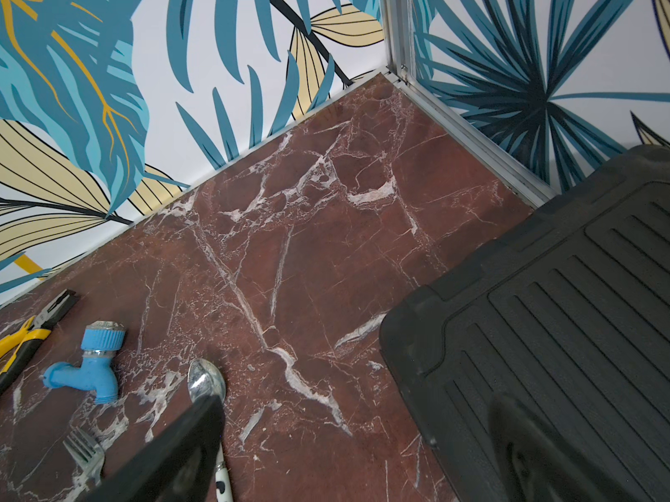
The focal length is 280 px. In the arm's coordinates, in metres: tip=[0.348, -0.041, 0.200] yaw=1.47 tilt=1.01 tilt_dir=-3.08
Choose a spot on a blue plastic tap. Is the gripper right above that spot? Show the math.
Blue plastic tap: at (93, 377)
Where the gripper would land: (406, 418)
Error right in the image ≈ -0.343 m
Error up in the image ≈ 0.036 m
Image right, in the arm's axes = (cos(yaw), sin(yaw)) = (cos(1.47), sin(1.47)) = (0.101, 0.995)
Image up, in the arm's axes = (-sin(yaw), cos(yaw)) = (-0.995, 0.101)
Move = error right × image right + error up × image up = -0.343 × (0.101, 0.995) + 0.036 × (-0.995, 0.101) = (-0.070, -0.338) m
Goal = tip + move = (0.348, -0.041) + (-0.070, -0.338) = (0.278, -0.379) m
Distance to move = √((-0.070)² + (-0.338)²) = 0.345 m
Lined up (within 0.02 m)? 0.345 ≥ 0.02, so no
